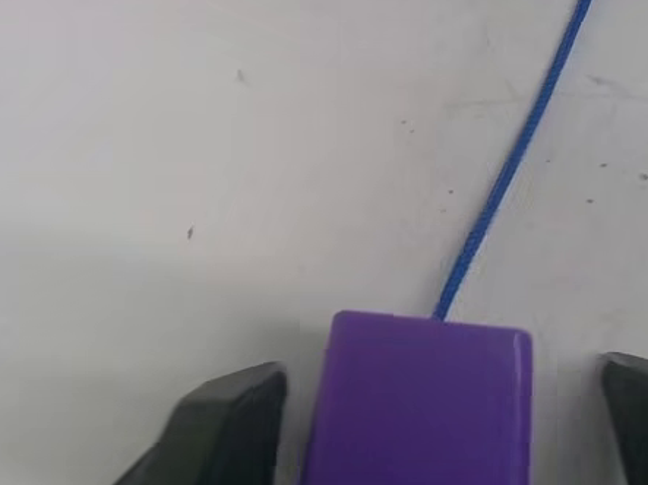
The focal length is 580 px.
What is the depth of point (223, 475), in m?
0.068
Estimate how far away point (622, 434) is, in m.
0.091
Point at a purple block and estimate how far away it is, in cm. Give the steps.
Location: (420, 431)
Edge pixels: (315, 417), (528, 441)
Size in pixels = √((528 - 315)² + (441 - 417)²) = 214 px
Actual size ≈ 2.9 cm
Depth = focal length × actual size / size in pixels = 580 × 2.9 / 214 = 7.9 cm
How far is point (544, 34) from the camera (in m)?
0.121
